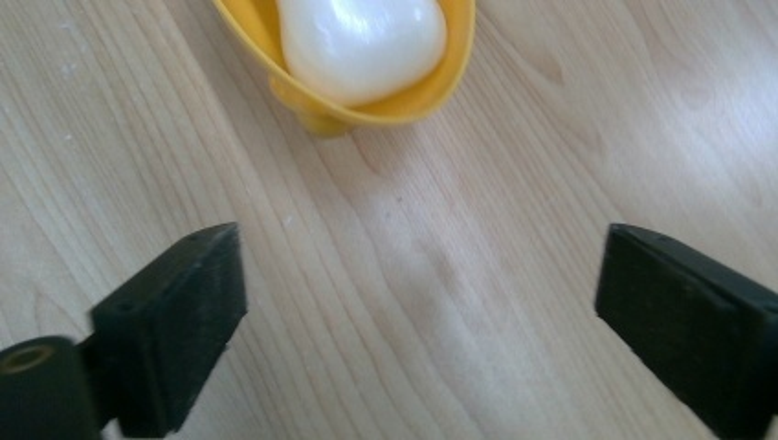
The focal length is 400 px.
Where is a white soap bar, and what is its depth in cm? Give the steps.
Position in the image: (364, 44)
Endpoints: (285, 53), (443, 53)
Size in the image = 443 − 285 = 158 px
Physical size ≈ 4.7 cm
Distance from the camera = focal length × physical size ÷ size in the image = 400 × 4.7 ÷ 158 = 11.9 cm
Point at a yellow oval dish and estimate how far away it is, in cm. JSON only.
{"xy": [406, 105], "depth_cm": 12.5}
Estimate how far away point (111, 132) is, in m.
0.149
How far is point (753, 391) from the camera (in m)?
0.059
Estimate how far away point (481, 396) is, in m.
0.156
